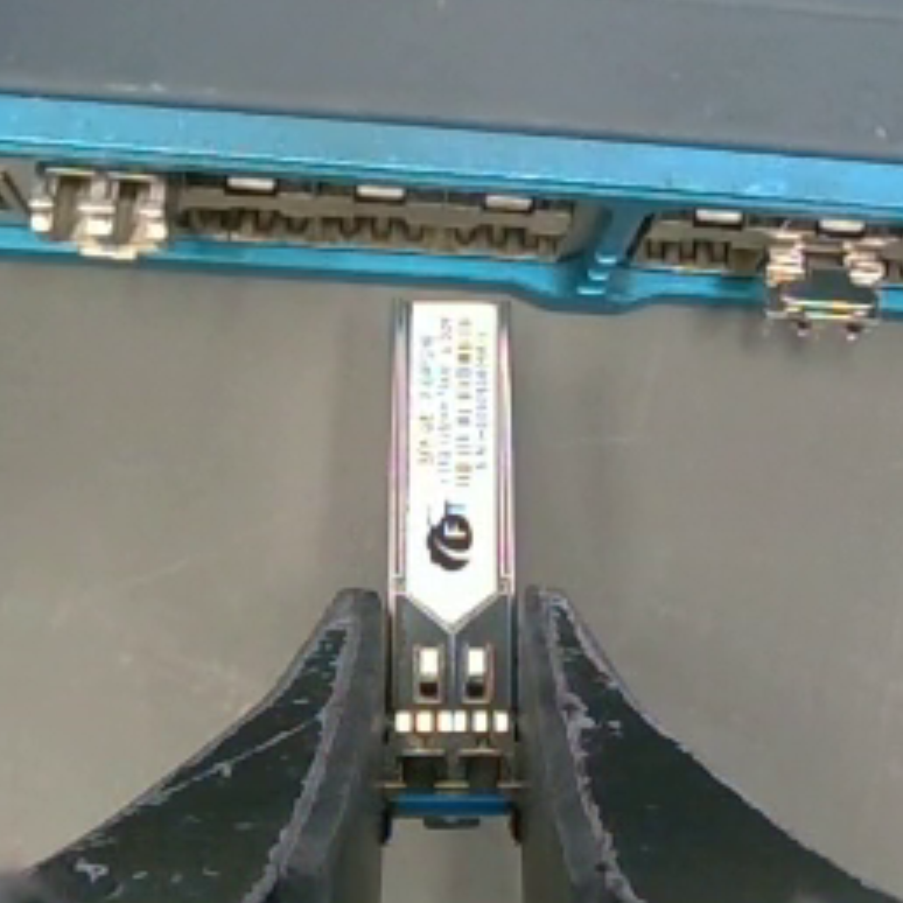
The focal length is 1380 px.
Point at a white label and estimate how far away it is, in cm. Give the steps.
Location: (453, 547)
Edges: (453, 306), (453, 624)
Size in the image = 624 − 306 = 318 px
Physical size ≈ 3.4 cm
Distance = focal length × physical size / size in the image = 1380 × 3.4 / 318 = 14.8 cm
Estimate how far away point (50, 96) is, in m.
0.13
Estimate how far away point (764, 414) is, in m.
0.18
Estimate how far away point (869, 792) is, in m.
0.17
